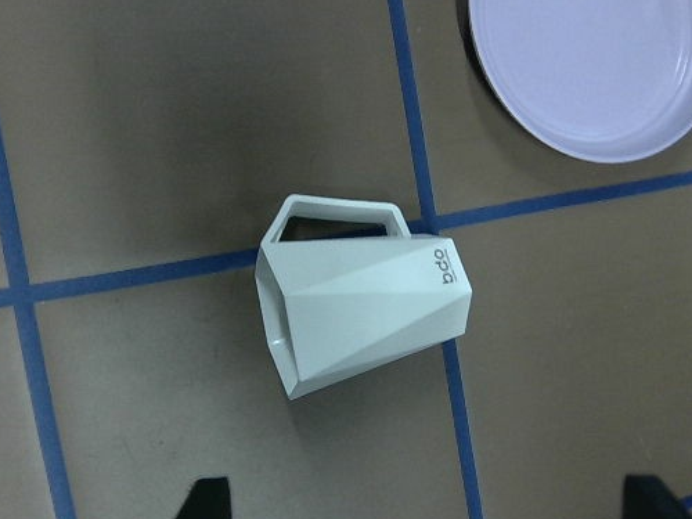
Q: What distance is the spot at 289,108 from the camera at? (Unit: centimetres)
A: 38.6 centimetres
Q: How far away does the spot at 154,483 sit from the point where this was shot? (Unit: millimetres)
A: 378 millimetres
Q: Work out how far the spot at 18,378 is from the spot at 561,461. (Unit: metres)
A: 0.347 metres
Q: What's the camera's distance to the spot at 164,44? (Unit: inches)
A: 14.5 inches
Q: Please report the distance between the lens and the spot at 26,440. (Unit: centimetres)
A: 36.1 centimetres
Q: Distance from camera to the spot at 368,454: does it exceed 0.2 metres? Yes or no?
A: yes
